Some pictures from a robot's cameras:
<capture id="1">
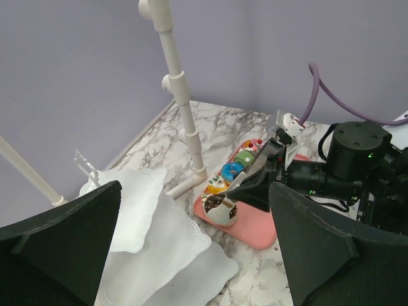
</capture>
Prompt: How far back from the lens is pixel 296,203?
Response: The scene depth at pixel 296,203 is 10.7 cm.

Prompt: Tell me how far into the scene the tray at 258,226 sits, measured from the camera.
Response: The image puts the tray at 258,226 at a depth of 59.0 cm.

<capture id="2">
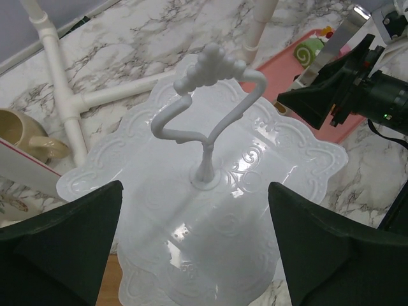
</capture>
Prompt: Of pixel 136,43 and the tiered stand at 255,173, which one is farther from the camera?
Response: Seen from the camera, of the tiered stand at 255,173 and pixel 136,43 the further one is pixel 136,43.

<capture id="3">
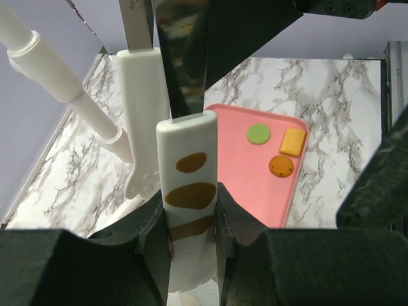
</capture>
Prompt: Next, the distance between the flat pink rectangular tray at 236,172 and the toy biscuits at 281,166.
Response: Between the flat pink rectangular tray at 236,172 and the toy biscuits at 281,166, the distance is 8.3 cm.

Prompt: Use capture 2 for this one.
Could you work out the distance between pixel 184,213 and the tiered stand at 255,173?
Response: The actual distance between pixel 184,213 and the tiered stand at 255,173 is close to 5.8 cm.

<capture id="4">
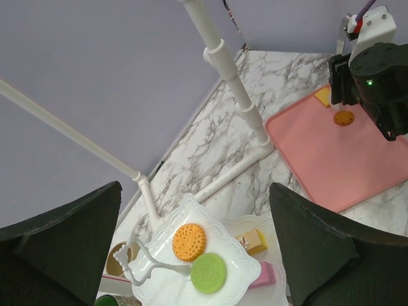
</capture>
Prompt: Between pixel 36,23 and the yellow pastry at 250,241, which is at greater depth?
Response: Of pixel 36,23 and the yellow pastry at 250,241, the one farther from the camera is pixel 36,23.

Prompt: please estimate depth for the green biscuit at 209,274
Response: Along the camera's viewing axis, the green biscuit at 209,274 is 29.1 cm out.

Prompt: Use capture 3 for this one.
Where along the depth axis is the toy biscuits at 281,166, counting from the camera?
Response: The toy biscuits at 281,166 are at a depth of 45.0 cm.

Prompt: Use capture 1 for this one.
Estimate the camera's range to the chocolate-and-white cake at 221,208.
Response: The z-distance from the camera to the chocolate-and-white cake at 221,208 is 47.0 cm.

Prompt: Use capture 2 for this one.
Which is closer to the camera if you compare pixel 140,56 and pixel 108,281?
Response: Of pixel 140,56 and pixel 108,281, the camera is closer to pixel 108,281.

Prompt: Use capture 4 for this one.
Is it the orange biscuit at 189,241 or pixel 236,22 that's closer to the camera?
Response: The orange biscuit at 189,241 and pixel 236,22 differ in depth, and the closer of them is the orange biscuit at 189,241.

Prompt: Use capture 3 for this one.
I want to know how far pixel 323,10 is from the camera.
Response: The scene depth at pixel 323,10 is 12.0 cm.

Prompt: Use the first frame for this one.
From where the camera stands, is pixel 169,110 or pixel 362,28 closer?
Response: Of pixel 362,28 and pixel 169,110, the one nearer the lens is pixel 362,28.

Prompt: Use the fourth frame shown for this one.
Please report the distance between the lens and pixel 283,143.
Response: Along the camera's viewing axis, pixel 283,143 is 63.5 cm out.

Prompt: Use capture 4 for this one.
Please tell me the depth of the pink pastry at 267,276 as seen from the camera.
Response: The camera is separated from the pink pastry at 267,276 by 35.2 cm.

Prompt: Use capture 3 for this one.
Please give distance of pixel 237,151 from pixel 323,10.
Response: The direct distance between pixel 237,151 and pixel 323,10 works out to 37.5 cm.

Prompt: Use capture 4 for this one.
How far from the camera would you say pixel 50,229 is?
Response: Measured from the camera, pixel 50,229 is 8.1 cm away.

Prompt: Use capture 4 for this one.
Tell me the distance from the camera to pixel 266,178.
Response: As far as I can tell, pixel 266,178 is 61.2 cm from the camera.

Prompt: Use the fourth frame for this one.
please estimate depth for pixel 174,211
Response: The range from the camera to pixel 174,211 is 35.9 cm.

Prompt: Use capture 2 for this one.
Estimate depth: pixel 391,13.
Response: The distance between the lens and pixel 391,13 is 25.1 cm.

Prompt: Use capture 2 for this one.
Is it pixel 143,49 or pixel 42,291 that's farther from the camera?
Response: For pixel 143,49 versus pixel 42,291, the deeper object is pixel 143,49.

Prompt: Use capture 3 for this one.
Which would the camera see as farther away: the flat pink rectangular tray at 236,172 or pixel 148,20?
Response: Comparing the flat pink rectangular tray at 236,172 with pixel 148,20, the object at greater depth is the flat pink rectangular tray at 236,172.

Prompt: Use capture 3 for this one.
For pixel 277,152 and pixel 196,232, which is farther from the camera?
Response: Seen from the camera, of pixel 277,152 and pixel 196,232 the further one is pixel 277,152.

